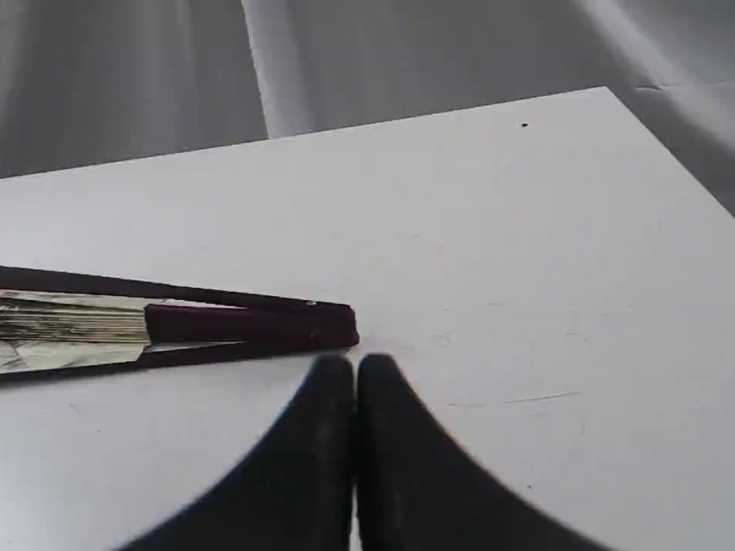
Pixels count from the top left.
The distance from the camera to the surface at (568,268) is 45cm.
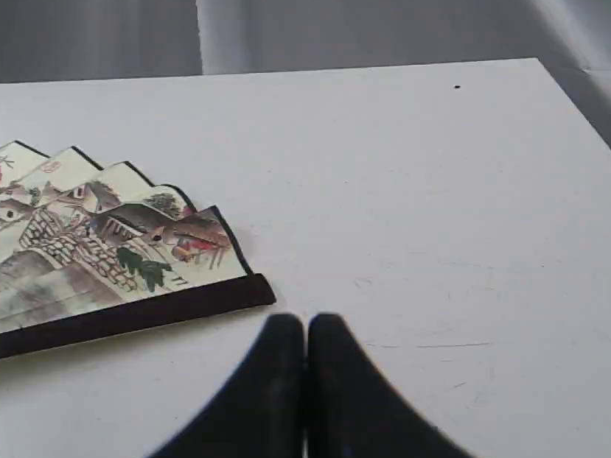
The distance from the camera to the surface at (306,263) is 43cm.
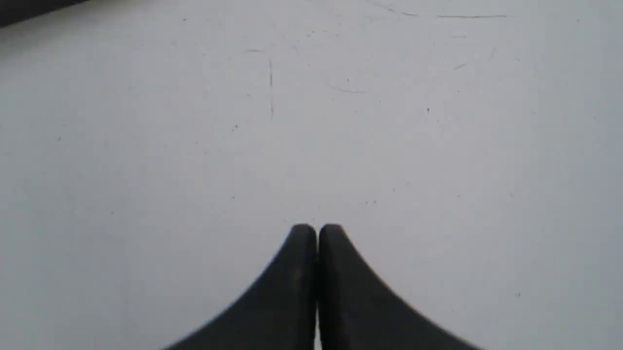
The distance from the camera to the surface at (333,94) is 26cm.
